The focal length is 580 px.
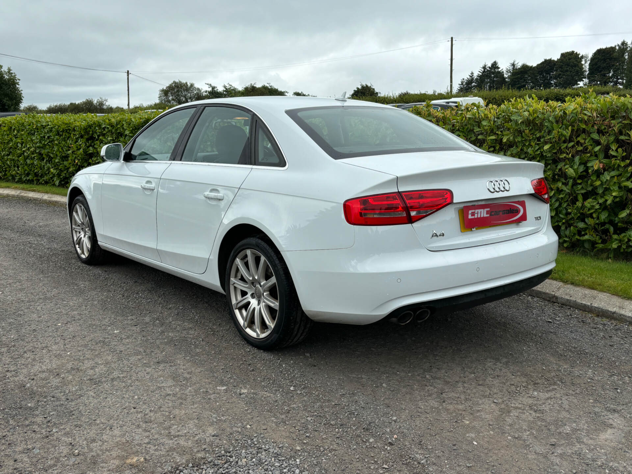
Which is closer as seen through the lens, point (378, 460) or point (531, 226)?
point (378, 460)

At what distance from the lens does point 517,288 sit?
3.46m

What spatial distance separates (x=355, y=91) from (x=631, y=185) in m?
51.6

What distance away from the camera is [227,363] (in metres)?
3.70

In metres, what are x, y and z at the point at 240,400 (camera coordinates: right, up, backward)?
(-0.42, -0.91, -3.21)

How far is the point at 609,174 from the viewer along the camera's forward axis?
564cm

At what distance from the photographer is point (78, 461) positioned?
8.61ft

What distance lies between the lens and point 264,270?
3.71 m

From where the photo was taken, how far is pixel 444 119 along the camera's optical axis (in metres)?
7.22

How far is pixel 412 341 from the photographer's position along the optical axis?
13.3ft

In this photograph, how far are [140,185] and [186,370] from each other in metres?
1.85

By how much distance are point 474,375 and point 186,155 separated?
2634 mm

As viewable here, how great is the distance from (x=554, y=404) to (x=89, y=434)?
2.43 meters

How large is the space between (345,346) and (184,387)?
1148mm

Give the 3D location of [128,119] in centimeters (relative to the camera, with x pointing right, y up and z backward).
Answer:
(-359, 224, -1106)

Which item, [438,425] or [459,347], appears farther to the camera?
[459,347]

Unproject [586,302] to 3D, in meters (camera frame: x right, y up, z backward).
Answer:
(2.18, -0.53, -4.67)

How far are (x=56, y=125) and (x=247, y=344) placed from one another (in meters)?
10.4

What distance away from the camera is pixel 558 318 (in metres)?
4.53

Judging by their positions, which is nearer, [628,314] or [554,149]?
[628,314]

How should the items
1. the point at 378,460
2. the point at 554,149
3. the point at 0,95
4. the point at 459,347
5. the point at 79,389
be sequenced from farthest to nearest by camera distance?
the point at 0,95 > the point at 554,149 > the point at 459,347 > the point at 79,389 > the point at 378,460

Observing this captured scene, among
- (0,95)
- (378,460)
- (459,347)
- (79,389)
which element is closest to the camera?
(378,460)

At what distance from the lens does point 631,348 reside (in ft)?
12.9
